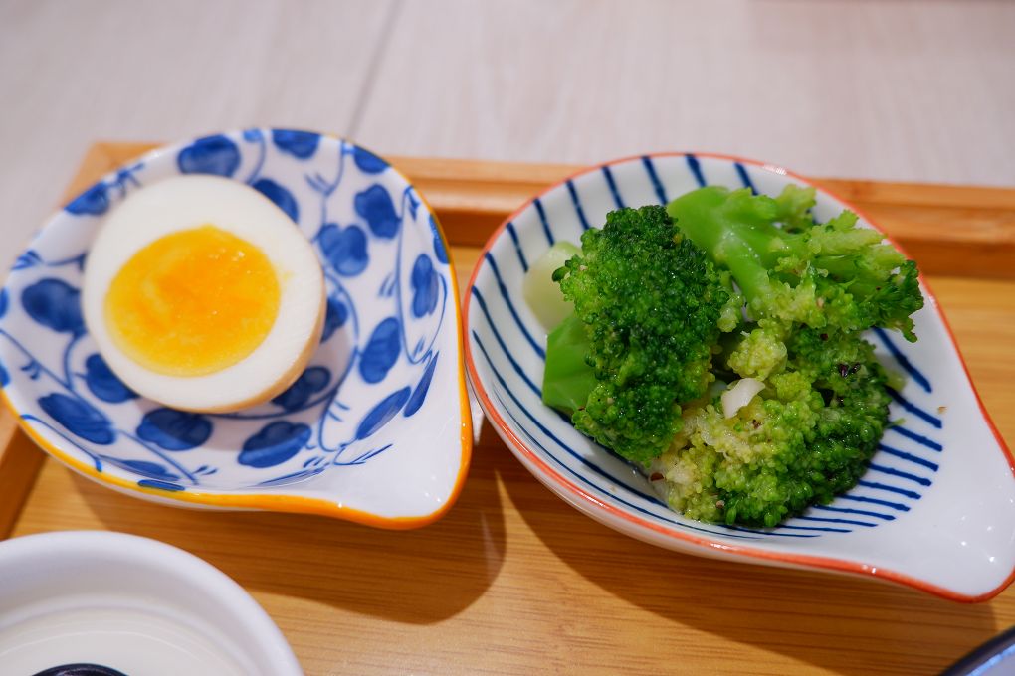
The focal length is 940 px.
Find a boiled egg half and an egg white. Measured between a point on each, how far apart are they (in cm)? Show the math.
Boiled egg half: pixel (203, 294), depth: about 18.8 cm
Egg white: pixel (236, 221), depth: about 19.5 cm
Gap across the image: about 1.6 cm
Depth gap = 19.5 - 18.8 = 0.7 cm
Straight-line distance = sqrt(gap across the image^2 + depth gap^2) = sqrt(1.6^2 + 0.7^2) = 1.7 cm
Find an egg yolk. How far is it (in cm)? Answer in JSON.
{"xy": [192, 302], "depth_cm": 18.7}
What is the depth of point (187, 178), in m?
0.199
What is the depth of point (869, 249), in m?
0.160
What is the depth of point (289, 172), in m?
0.210
